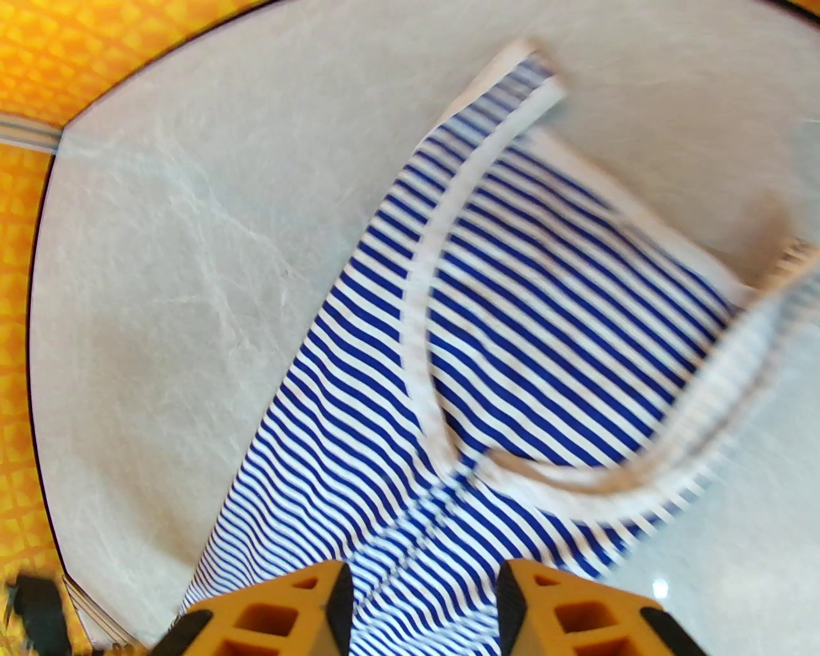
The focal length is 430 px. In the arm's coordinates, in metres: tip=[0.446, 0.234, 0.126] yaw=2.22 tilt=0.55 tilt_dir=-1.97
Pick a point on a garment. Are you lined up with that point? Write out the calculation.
Garment: at (522, 372)
Where the gripper would land: (488, 447)
Gap right in the picture ~ 0.016 m
Gap up in the picture ~ 0.037 m
Picture right, in the arm's axes = (cos(yaw), sin(yaw)) = (cos(2.22), sin(2.22)) = (-0.605, 0.797)
Picture up, in the arm's axes = (-sin(yaw), cos(yaw)) = (-0.797, -0.605)
Move = gap right * picture right + gap up * picture up = 0.016 * (-0.605, 0.797) + 0.037 * (-0.797, -0.605) = (-0.039, -0.010) m
Goal = tip + move = (0.446, 0.234) + (-0.039, -0.010) = (0.407, 0.224) m
Length of the move = sqrt((-0.039)**2 + (-0.010)**2) = 0.040 m
Lined up (within 0.02 m)? 0.040 >= 0.02, so no
